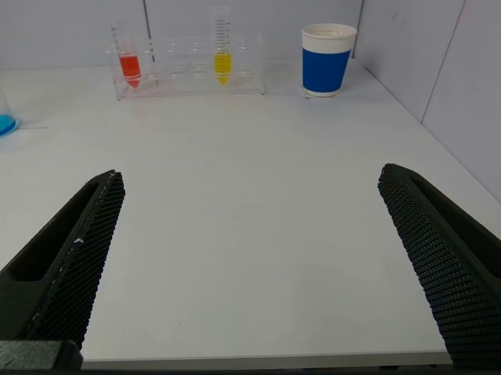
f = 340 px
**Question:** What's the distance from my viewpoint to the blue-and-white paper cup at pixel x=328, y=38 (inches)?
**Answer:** 18.0

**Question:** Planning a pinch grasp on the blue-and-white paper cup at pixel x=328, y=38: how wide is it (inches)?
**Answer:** 2.5

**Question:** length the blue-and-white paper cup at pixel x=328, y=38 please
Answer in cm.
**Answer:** 10.8

